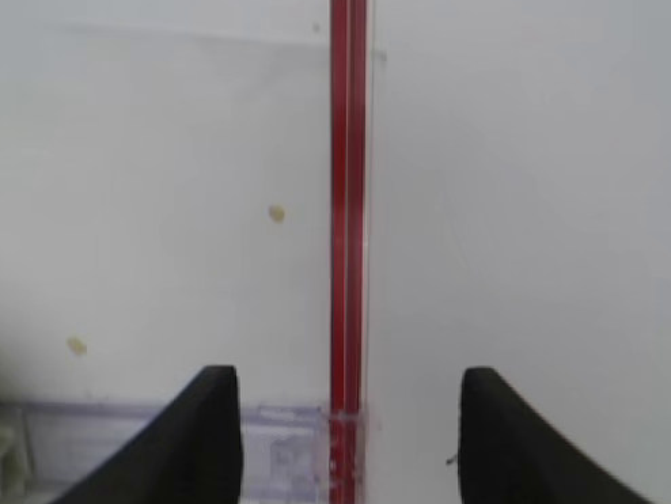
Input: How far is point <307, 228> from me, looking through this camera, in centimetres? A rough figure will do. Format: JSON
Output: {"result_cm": 21}
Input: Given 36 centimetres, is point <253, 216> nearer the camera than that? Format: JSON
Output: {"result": true}
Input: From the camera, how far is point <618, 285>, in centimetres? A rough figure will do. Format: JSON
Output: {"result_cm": 21}
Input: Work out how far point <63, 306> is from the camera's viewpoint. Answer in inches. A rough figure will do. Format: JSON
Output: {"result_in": 9}
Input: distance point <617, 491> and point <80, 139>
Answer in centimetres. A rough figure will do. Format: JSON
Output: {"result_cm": 18}
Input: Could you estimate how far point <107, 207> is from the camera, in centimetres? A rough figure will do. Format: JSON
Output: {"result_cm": 21}
